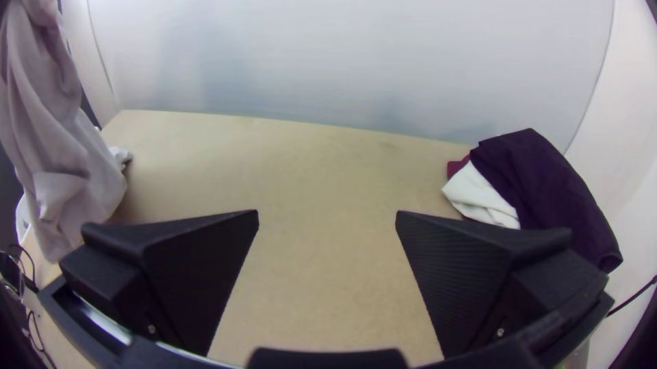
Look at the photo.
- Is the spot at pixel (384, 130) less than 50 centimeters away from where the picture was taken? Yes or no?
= No.
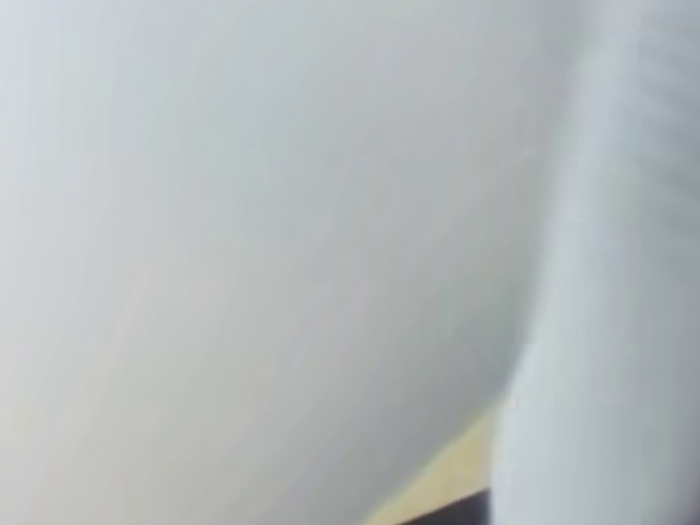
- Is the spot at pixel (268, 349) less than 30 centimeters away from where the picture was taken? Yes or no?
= No.
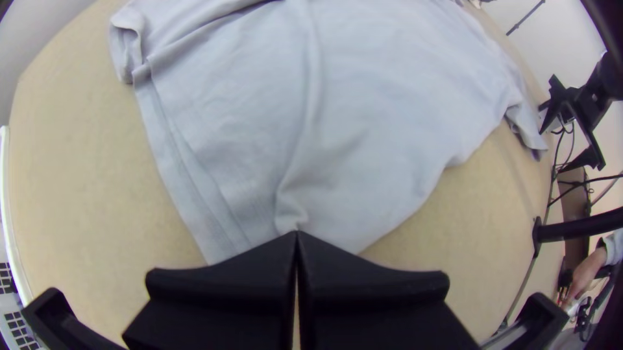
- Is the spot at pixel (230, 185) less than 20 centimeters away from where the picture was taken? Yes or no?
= Yes.
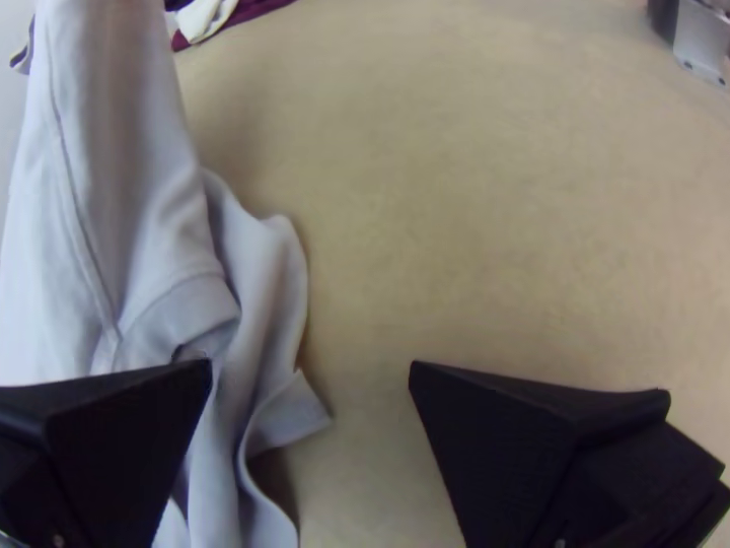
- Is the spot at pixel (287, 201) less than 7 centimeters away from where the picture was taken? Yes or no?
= No.
